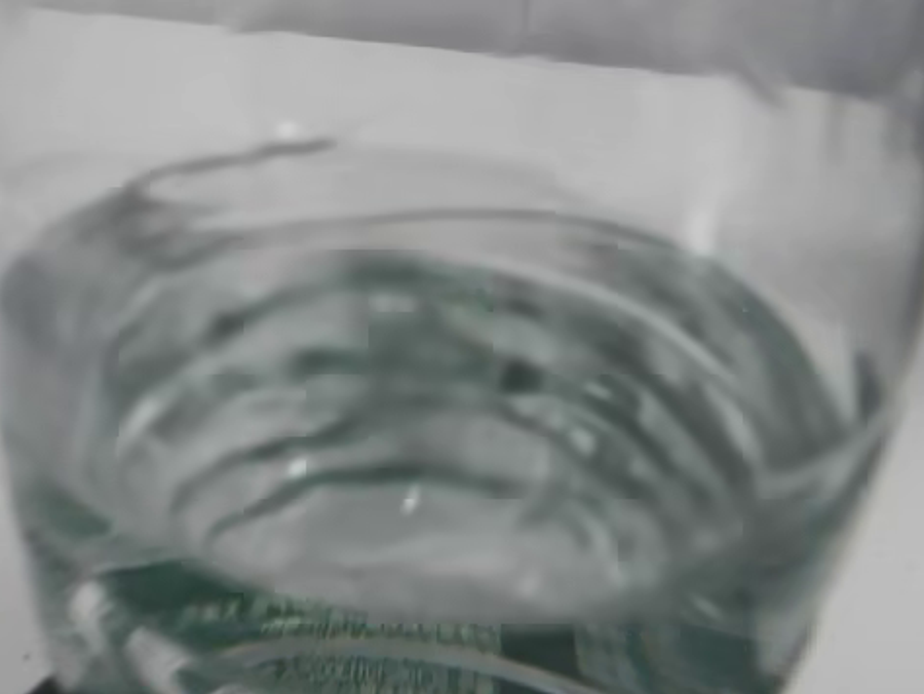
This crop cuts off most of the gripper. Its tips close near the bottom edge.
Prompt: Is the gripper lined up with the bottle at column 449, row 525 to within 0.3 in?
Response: No

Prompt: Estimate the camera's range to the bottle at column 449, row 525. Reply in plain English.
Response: From the viewpoint of this photo, the bottle at column 449, row 525 is 7.7 in away.

